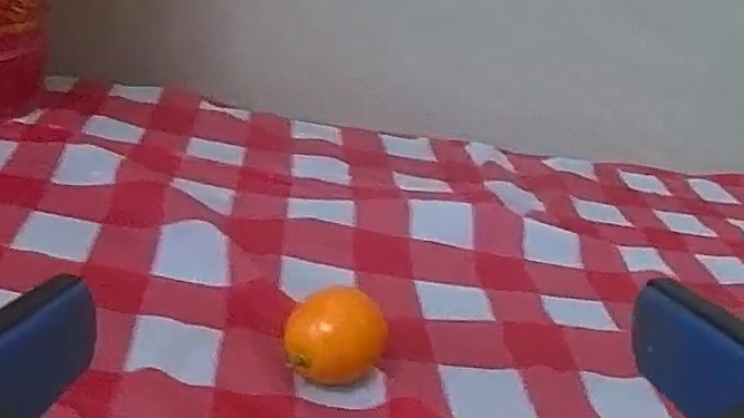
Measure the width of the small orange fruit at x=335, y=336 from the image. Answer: Approximately 3.3 cm
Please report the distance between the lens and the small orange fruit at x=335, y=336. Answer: Approximately 25.0 cm
